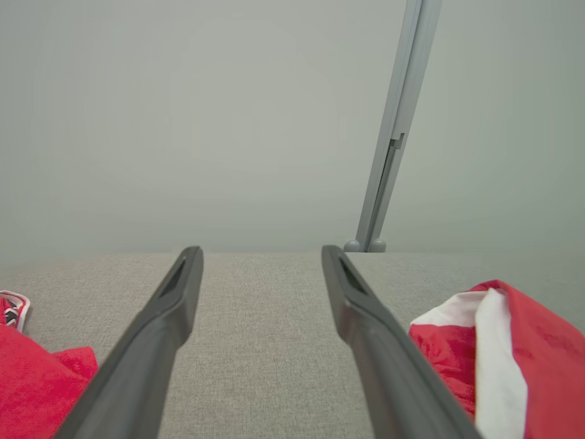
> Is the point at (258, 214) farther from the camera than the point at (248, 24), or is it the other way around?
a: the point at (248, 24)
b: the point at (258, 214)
b
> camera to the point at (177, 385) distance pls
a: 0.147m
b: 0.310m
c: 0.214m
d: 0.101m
c
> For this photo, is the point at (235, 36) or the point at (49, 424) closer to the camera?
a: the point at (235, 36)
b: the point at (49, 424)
b
